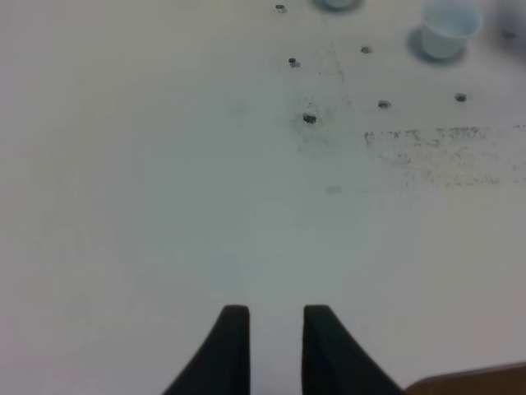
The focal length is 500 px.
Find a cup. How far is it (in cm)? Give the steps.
Location: (452, 20)
Edge pixels: (422, 29), (480, 29)
Size in the image = 480 − 422 = 58 px
Actual size ≈ 4.9 cm
Depth = focal length × actual size / size in the image = 500 × 4.9 / 58 = 42.2 cm
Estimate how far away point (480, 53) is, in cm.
47.8
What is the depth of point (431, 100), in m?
0.444
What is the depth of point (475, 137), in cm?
42.5
